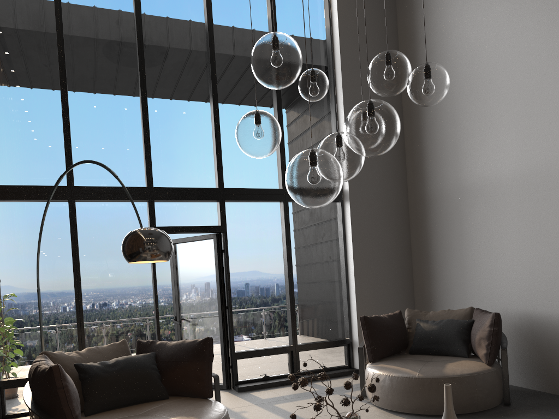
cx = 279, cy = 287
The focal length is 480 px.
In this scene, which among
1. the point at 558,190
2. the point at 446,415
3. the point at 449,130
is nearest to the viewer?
the point at 446,415

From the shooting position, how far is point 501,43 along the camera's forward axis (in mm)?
5130

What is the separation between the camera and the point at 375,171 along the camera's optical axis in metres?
6.56

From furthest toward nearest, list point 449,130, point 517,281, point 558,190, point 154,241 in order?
point 449,130 → point 517,281 → point 558,190 → point 154,241

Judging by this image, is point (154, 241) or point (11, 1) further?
point (11, 1)

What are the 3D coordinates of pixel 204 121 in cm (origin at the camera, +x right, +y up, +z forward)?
(-93, 206, 595)

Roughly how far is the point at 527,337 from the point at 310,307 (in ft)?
8.61

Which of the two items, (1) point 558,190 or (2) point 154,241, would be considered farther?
(1) point 558,190

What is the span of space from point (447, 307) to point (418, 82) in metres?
4.50

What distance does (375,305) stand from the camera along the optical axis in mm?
6529

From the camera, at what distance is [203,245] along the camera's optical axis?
6.13 meters

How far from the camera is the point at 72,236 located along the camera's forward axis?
5.27m

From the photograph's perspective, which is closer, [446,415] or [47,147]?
[446,415]

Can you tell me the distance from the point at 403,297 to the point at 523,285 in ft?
6.05

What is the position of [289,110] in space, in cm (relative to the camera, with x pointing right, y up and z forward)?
(13, 236, 638)

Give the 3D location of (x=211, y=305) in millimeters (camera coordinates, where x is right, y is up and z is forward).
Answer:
(-869, -230, 6106)

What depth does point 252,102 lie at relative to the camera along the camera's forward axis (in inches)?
244

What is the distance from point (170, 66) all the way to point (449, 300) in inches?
178

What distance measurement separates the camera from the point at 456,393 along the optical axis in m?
4.26

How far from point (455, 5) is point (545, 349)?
163 inches

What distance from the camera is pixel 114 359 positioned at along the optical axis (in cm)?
384

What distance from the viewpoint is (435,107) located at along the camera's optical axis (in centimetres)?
613

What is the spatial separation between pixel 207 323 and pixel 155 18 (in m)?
3.77
